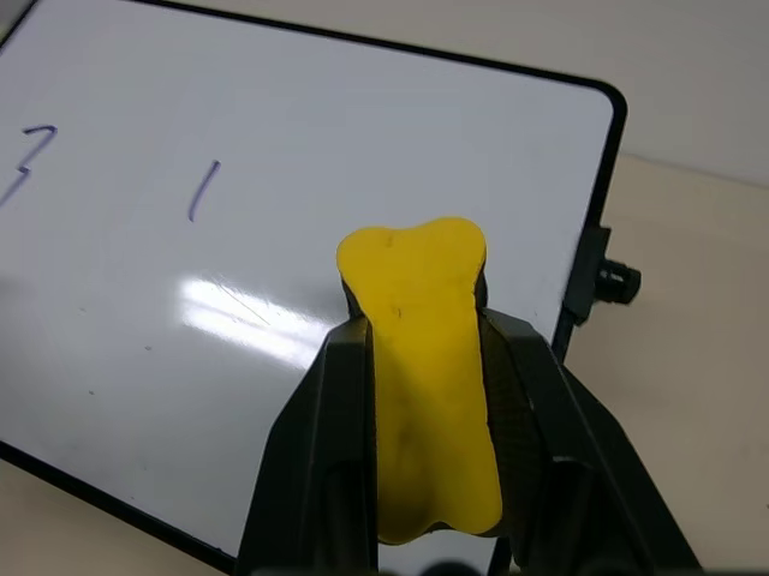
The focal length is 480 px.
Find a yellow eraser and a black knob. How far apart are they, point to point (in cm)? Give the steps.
Yellow eraser: at (415, 361), depth ~ 9.3 cm
Black knob: at (615, 285), depth ~ 15.2 cm
Offset in the image plane ~ 7.1 cm
Depth offset = 15.2 - 9.3 = 5.9 cm
Distance = sqrt(offset in the image plane**2 + depth offset**2) = sqrt(7.1**2 + 5.9**2) = 9.2 cm
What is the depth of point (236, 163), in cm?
18.1
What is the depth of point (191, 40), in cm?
20.8
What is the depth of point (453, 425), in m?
0.09
